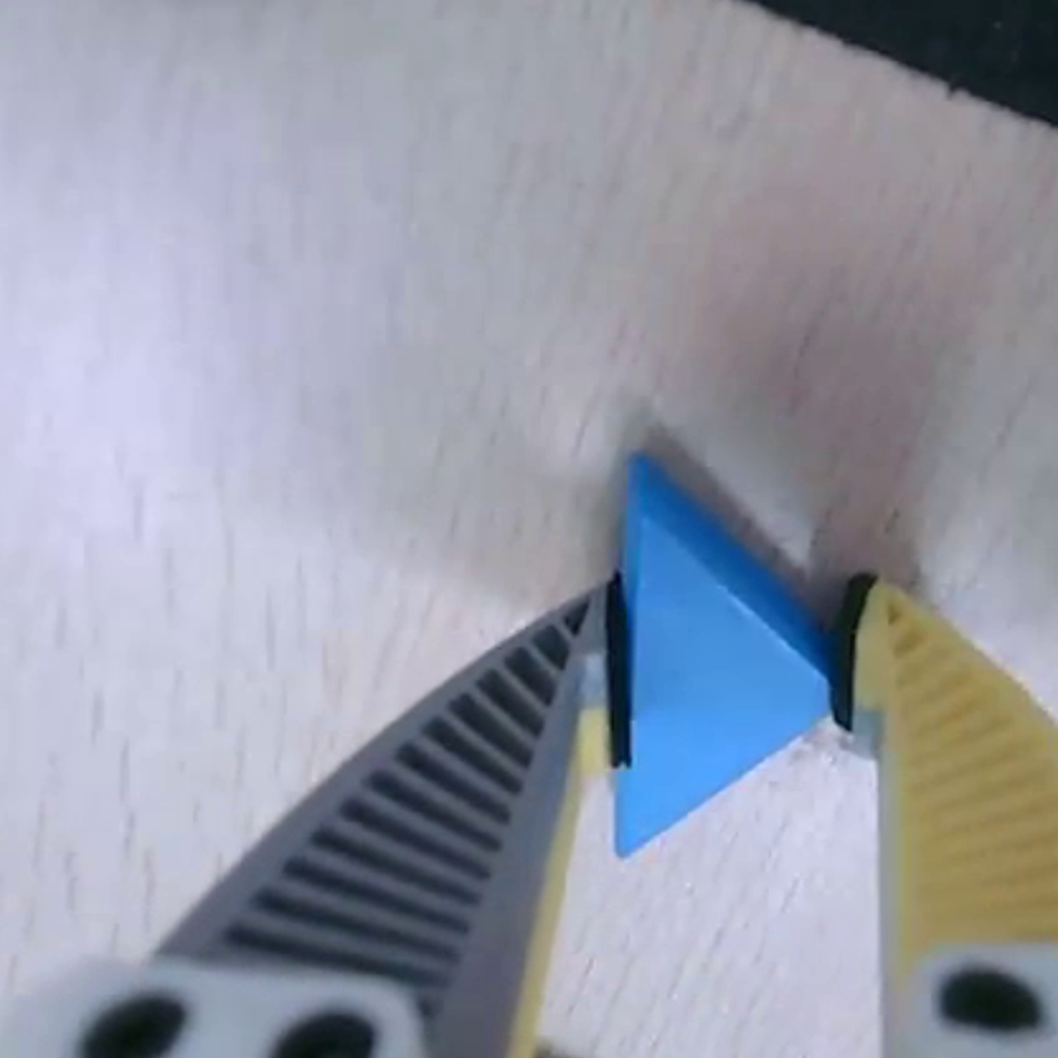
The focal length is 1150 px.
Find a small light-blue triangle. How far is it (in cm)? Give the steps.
Position in the image: (688, 693)
Endpoints: (610, 654), (831, 664)
Apparent size = √((831 - 610)² + (664 - 654)²) = 221 px
True size ≈ 2.2 cm
Distance from the camera = focal length × true size / apparent size = 1150 × 2.2 / 221 = 11.4 cm
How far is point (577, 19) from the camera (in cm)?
9.1
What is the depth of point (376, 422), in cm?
10.6
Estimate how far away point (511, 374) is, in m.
0.10
